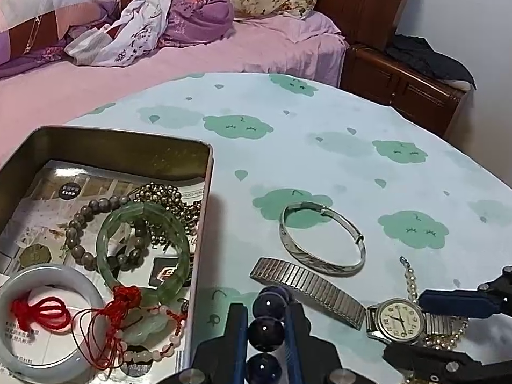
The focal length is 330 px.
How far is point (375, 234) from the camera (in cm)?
25.4
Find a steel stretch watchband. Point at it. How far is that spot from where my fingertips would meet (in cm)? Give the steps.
Where the fingertips would meet: at (262, 314), depth: about 13.1 cm
Steel stretch watchband: at (269, 271), depth: about 21.0 cm
Ahead = object depth - fingertip depth = 21.0 - 13.1 = 7.9 cm
Right of the fingertips: about 0.5 cm
Down from the fingertips: about -0.8 cm
Total distance = sqrt(ahead^2 + right^2 + down^2) = sqrt(7.9^2 + 0.5^2 + (-0.8)^2) = 8.0 cm
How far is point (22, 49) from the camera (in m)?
0.678
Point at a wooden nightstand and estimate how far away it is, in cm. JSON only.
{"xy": [377, 77], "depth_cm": 124.1}
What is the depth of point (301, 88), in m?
0.401
